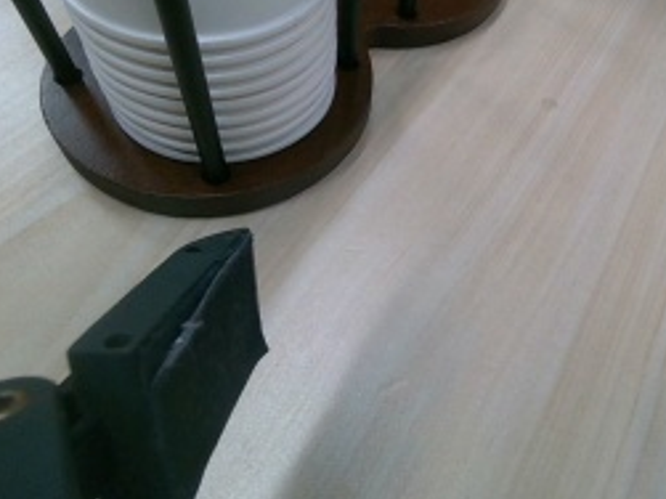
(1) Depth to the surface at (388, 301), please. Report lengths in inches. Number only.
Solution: 6.6
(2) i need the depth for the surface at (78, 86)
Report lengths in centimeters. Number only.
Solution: 19.7
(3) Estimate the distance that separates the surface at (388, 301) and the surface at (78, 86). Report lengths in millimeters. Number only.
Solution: 122
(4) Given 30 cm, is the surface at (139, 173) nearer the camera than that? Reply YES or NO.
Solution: YES
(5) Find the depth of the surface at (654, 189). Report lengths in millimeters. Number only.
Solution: 189
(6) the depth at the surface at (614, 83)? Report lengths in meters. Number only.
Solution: 0.216
